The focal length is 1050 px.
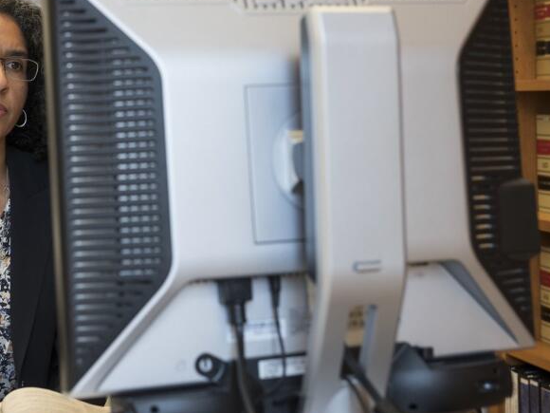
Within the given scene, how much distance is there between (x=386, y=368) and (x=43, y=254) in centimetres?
90

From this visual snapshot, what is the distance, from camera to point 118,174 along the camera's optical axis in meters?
0.92

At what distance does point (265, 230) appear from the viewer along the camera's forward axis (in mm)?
960

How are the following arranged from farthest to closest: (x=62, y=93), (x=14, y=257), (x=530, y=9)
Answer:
(x=530, y=9) → (x=14, y=257) → (x=62, y=93)

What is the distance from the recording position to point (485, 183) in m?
1.02

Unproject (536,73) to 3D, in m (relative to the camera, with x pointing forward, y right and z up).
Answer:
(2.45, 0.59, 0.30)

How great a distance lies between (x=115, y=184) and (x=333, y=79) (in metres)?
0.21

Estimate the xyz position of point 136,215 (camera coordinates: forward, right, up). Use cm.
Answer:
(92, -12, -1)

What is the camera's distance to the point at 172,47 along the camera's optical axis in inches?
36.5

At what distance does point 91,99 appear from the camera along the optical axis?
917mm

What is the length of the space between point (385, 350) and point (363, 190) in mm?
162

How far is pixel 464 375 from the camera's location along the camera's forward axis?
1054mm

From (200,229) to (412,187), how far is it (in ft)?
0.65

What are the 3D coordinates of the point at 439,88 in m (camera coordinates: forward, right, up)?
(0.99, 0.15, 0.11)

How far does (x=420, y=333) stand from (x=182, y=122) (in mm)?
317

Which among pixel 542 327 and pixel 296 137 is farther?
pixel 542 327

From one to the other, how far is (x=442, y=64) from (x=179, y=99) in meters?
0.25

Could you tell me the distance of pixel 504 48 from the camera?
1070mm

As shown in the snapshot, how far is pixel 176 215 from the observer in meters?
0.93

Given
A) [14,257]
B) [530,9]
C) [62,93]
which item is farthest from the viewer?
[530,9]

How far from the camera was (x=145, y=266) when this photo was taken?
3.05 feet

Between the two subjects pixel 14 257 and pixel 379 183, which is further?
pixel 14 257
